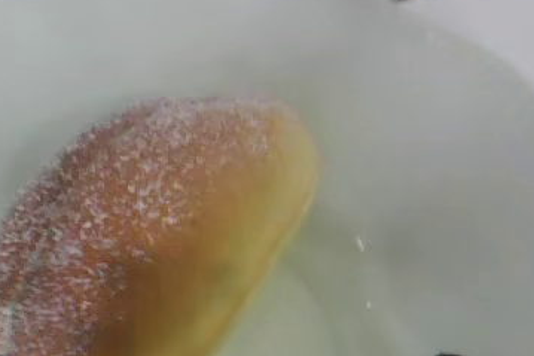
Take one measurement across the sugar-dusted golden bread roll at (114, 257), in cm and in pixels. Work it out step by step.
Actual size: about 6.2 cm
Edge pixels: (24, 193), (224, 336)
Size in the image = sqrt((224 - 24)^2 + (336 - 193)^2) = 246 px
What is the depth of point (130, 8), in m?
0.196
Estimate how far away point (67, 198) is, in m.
0.171
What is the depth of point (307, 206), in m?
0.206
